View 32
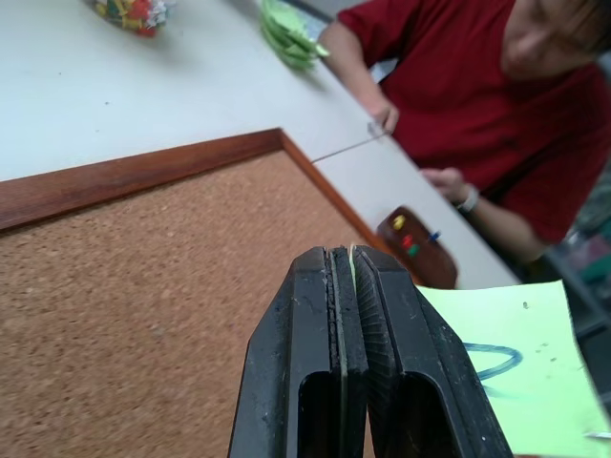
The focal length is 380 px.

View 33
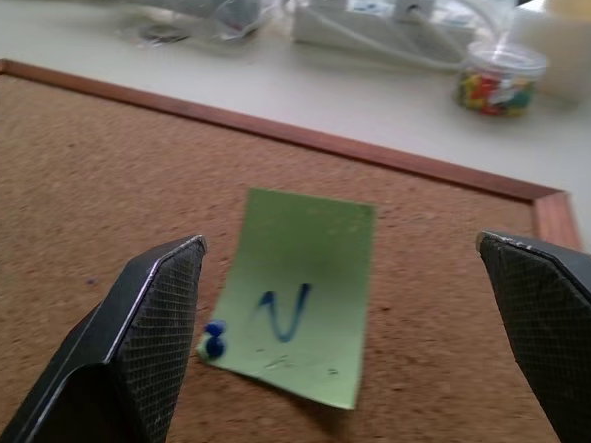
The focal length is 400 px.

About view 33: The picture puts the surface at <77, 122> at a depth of 23.8 cm.
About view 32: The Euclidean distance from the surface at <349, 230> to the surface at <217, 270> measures 13.5 cm.
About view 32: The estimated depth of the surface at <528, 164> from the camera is 75.5 cm.
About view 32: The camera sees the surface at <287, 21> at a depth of 42.5 cm.
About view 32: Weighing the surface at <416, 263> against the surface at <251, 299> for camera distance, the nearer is the surface at <251, 299>.
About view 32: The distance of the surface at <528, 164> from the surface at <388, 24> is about 39.8 cm.
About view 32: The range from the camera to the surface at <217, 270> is 17.3 cm.
